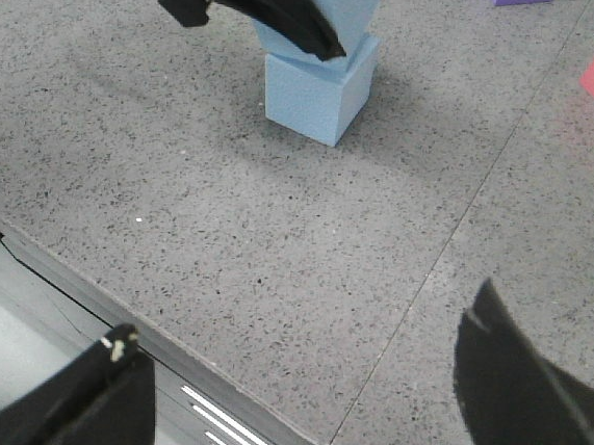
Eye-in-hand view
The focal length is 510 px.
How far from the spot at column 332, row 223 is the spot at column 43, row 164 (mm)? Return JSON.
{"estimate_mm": 206}
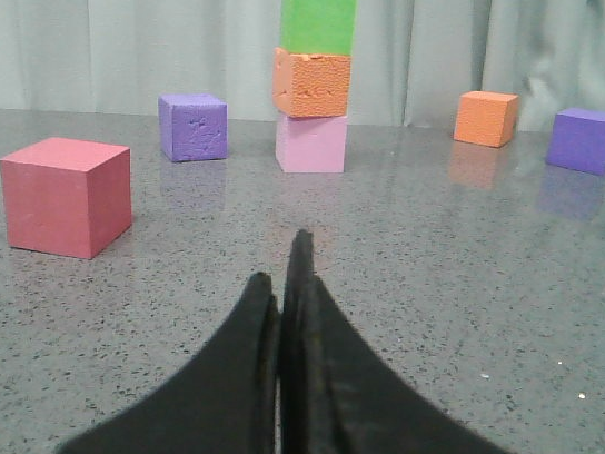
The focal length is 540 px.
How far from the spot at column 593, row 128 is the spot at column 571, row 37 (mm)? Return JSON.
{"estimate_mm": 231}
